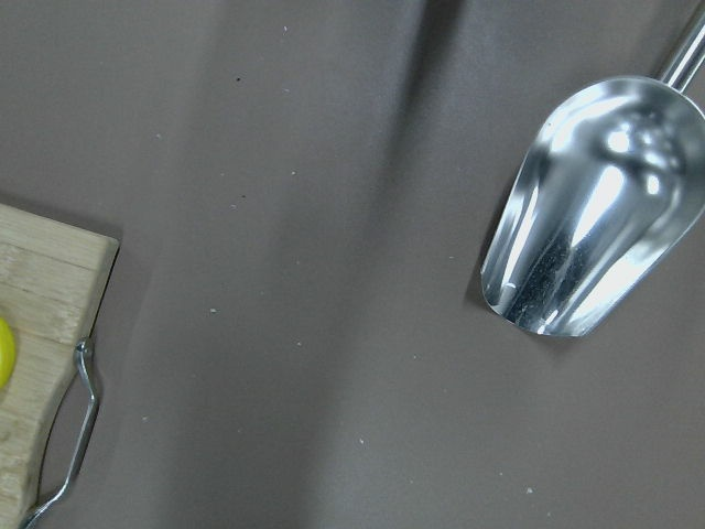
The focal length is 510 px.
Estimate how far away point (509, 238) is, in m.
0.287
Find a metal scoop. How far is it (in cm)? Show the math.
Location: (608, 192)
Edges: (554, 112), (681, 236)
Span in pixels = sqrt((681 - 554)^2 + (236 - 112)^2) = 177 px
True span: about 9.7 cm
Depth = focal length * true span / span in pixels = 510 * 9.7 / 177 = 27.9 cm
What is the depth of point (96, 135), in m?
0.314
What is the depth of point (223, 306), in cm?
30.7
